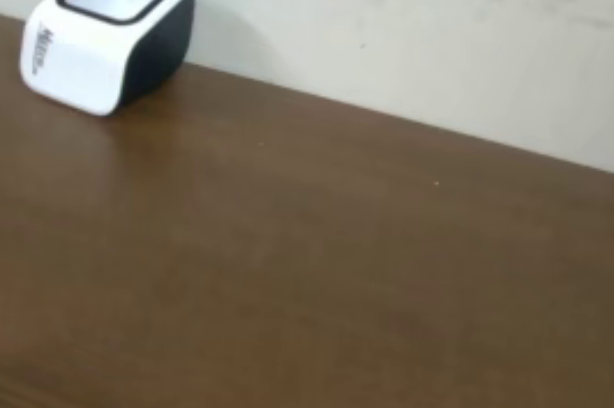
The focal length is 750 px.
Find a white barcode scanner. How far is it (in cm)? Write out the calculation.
Position in the image: (105, 44)
Endpoints: (38, 7), (183, 55)
Apparent size = √((183 - 38)² + (55 - 7)²) = 153 px
Actual size ≈ 11.7 cm
Distance from the camera = focal length · actual size / apparent size = 750 · 11.7 / 153 = 57.4 cm
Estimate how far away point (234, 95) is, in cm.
62.0
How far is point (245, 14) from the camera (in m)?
0.638
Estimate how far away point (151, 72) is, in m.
0.578
